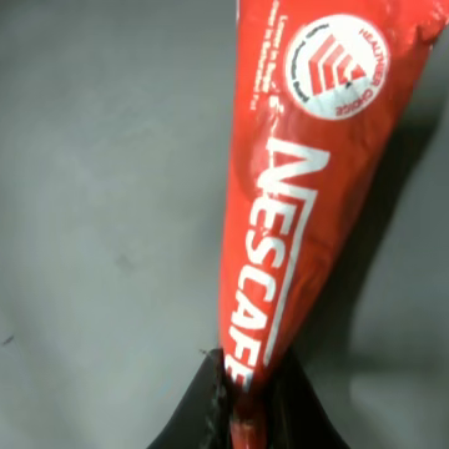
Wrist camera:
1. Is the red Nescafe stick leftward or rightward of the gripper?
Right
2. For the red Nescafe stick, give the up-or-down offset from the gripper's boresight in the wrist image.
Up 0.069 m
